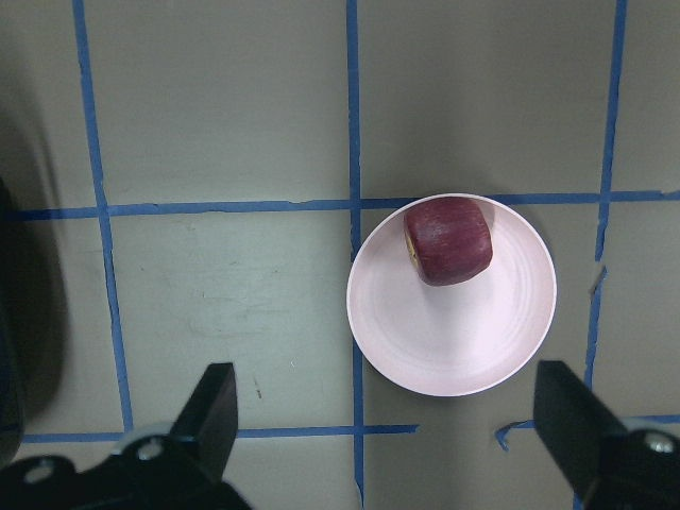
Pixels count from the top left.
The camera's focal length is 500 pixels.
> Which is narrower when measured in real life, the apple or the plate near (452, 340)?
apple
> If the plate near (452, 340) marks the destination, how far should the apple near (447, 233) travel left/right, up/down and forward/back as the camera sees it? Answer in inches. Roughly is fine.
right by 1, down by 4, forward by 4
